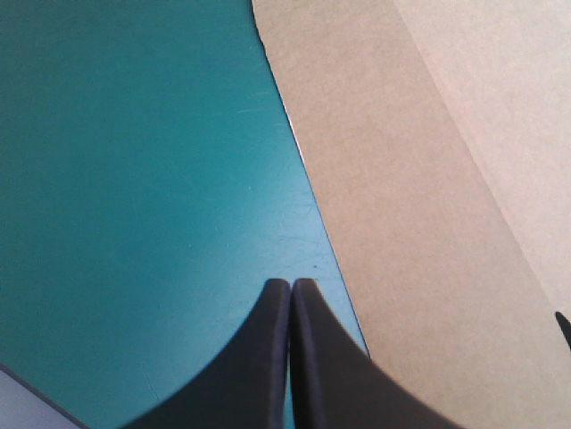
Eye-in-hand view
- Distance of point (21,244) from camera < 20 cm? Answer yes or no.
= no
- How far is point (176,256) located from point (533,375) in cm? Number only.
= 21.8
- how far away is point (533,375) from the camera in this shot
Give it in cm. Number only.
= 24.7
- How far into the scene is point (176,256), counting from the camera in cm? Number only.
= 27.8
